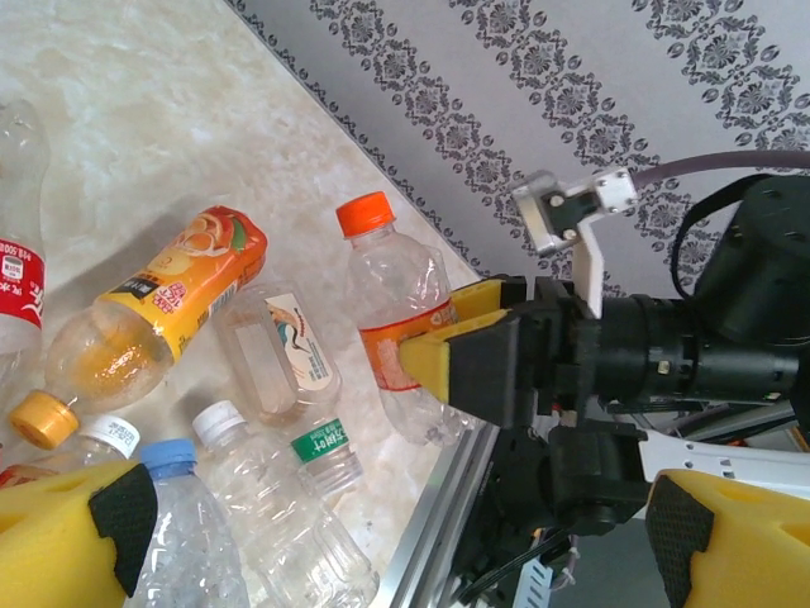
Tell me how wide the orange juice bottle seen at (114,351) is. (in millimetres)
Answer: Approx. 59 millimetres.
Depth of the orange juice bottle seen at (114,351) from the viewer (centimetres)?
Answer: Approx. 29.3 centimetres.
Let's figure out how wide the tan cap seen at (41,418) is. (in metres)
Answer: Approx. 0.029 metres.
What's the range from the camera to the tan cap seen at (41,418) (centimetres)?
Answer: Approx. 26.1 centimetres.
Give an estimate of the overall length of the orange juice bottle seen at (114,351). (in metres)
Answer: Approx. 0.200 metres.
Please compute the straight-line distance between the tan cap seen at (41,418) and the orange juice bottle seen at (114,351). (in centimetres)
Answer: Approx. 5.1 centimetres.
